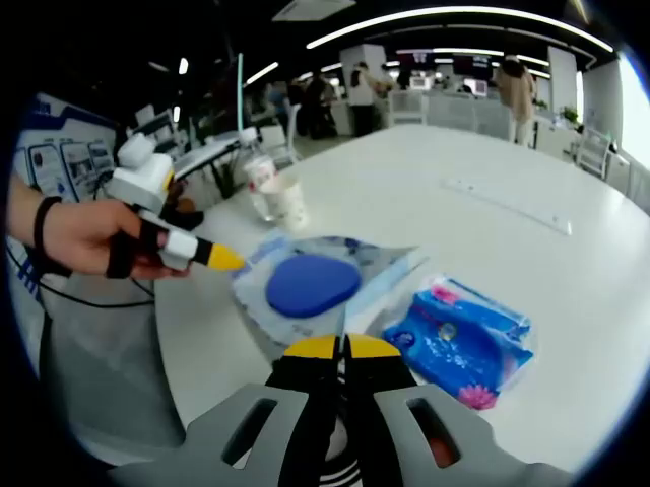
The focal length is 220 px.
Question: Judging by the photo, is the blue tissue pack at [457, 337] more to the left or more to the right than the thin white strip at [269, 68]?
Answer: right

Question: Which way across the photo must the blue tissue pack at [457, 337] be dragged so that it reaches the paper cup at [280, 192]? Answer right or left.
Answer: left

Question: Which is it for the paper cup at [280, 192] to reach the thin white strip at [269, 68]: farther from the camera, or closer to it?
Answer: farther

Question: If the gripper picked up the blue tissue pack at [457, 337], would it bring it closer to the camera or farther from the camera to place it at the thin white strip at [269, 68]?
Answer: farther

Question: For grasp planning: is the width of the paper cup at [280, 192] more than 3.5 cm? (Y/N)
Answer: Y

